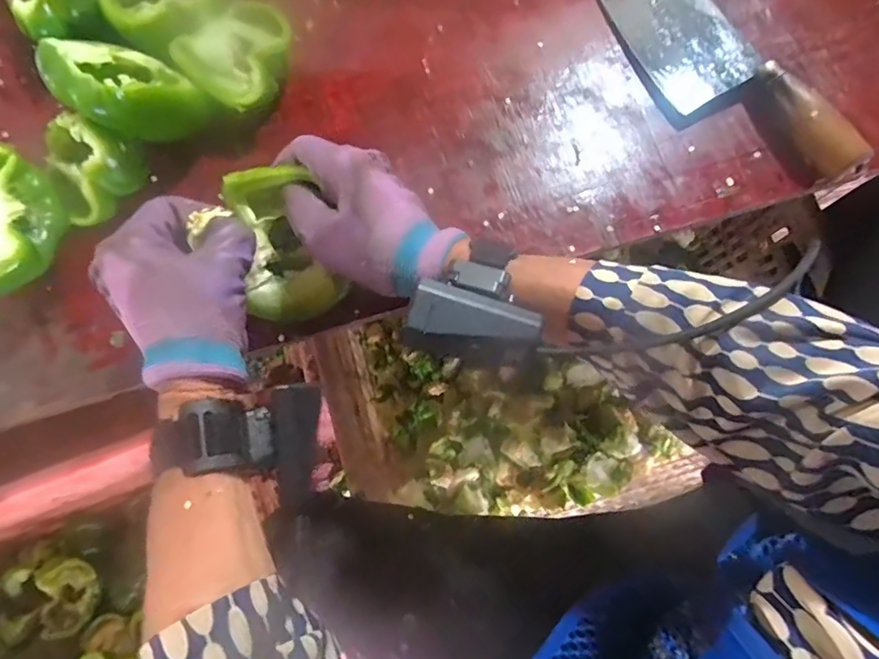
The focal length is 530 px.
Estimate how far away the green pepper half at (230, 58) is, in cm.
39.4
